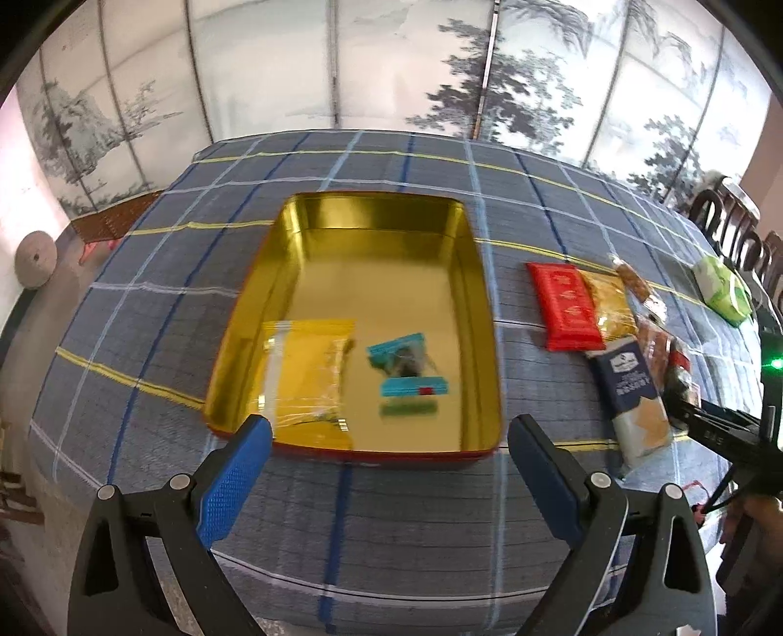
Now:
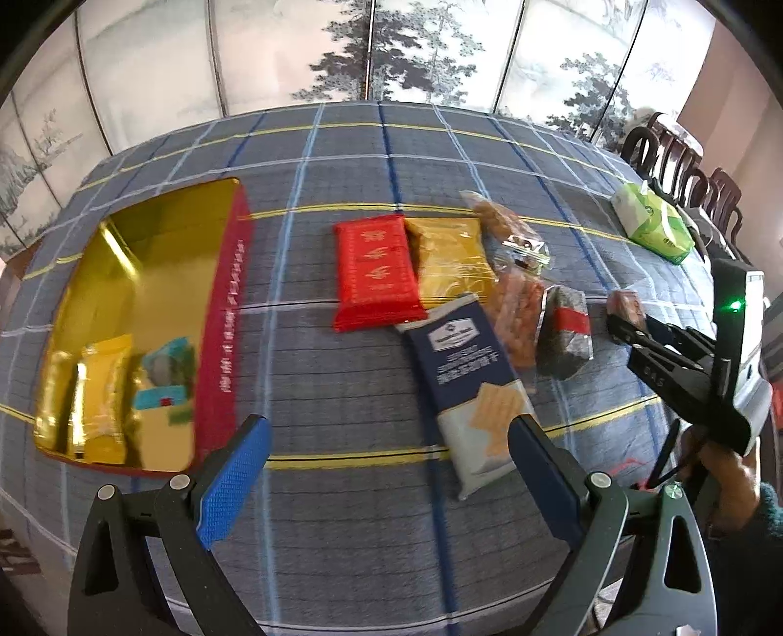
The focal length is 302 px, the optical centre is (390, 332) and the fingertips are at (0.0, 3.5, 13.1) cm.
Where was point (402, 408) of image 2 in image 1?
[592, 411]
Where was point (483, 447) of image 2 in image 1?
[642, 439]
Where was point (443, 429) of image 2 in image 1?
[617, 427]
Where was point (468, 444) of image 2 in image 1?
[634, 437]
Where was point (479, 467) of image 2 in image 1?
[640, 452]
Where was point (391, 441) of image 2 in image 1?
[587, 434]
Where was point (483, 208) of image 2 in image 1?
[624, 270]
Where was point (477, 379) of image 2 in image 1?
[638, 394]
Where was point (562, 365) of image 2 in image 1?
[669, 393]
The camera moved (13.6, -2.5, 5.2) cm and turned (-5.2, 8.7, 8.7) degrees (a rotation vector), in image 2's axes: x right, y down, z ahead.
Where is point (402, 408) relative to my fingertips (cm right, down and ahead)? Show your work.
In image 1: (592, 411)
Lens distortion: too large to triangulate
Depth by eye ≈ 18.4 cm
Right of the camera = (x - centre x) * depth / focal length = (402 - 390) * 18.4 / 302 = 0.7 cm
Down from the camera = (y - centre y) * depth / focal length = (408 - 332) * 18.4 / 302 = 4.6 cm
From the fingertips = (right, down, depth) - fingertips = (0.7, 4.6, 18.4) - (0.0, 3.5, 13.1) = (0.7, 1.1, 5.3) cm
Is that point where the fingertips would close? no
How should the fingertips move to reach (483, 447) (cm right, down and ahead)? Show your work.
In image 1: (642, 439)
Lens distortion: too large to triangulate
Depth by eye ≈ 15.7 cm
Right of the camera ≈ 5.3 cm
Down from the camera ≈ 6.5 cm
From the fingertips = (right, down, depth) - fingertips = (5.3, 6.5, 15.7) - (0.0, 3.5, 13.1) = (5.3, 3.0, 2.6) cm
Is that point where the fingertips would close? no
